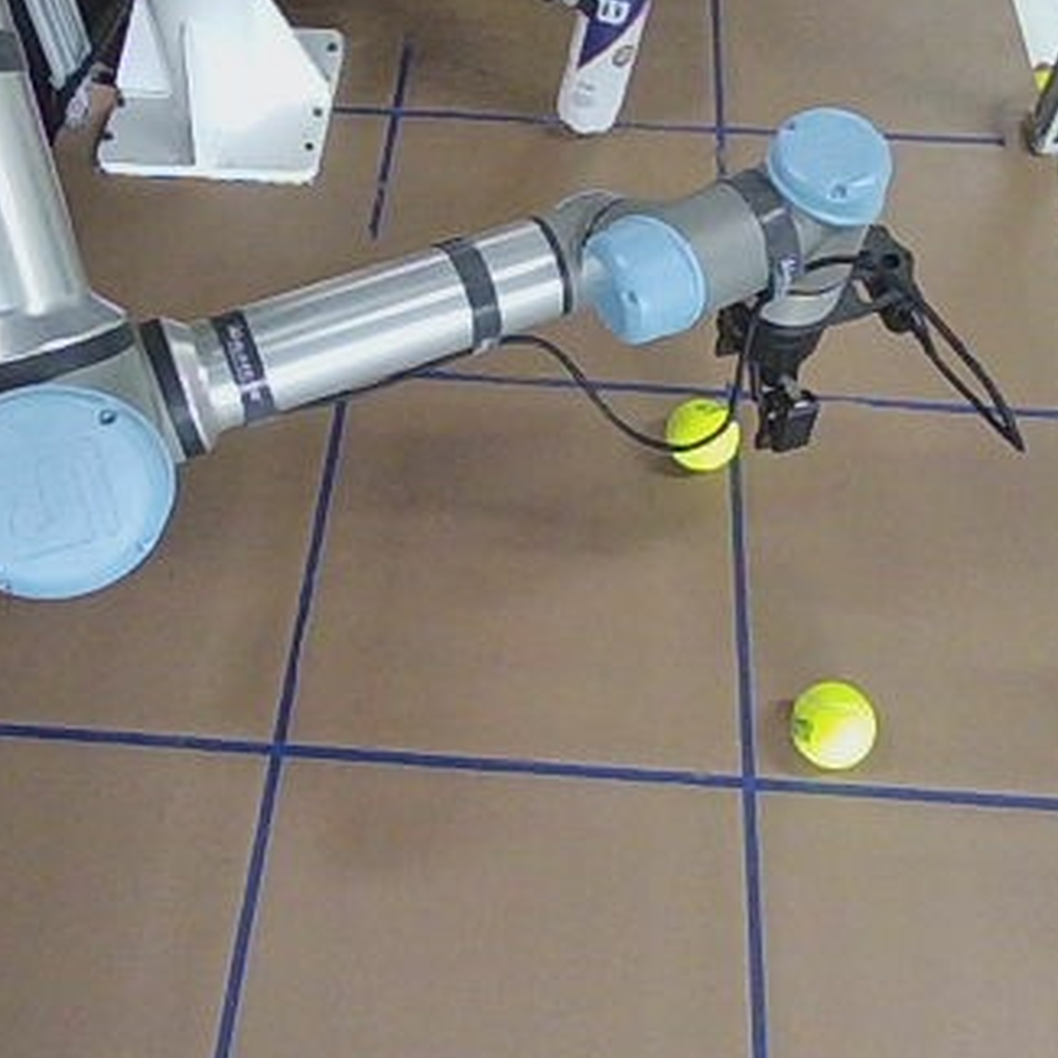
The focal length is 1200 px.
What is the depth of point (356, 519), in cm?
115.1
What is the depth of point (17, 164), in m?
0.597
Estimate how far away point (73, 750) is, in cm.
102.1
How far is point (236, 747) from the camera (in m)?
1.023
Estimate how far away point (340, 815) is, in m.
0.990
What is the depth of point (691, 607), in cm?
109.9
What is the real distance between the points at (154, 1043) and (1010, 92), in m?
1.386
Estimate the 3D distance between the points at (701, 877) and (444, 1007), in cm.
22.3
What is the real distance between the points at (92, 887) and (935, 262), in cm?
104.8
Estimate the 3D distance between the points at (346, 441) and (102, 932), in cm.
48.6
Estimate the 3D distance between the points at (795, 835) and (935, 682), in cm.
19.5
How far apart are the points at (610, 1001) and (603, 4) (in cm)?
95.7
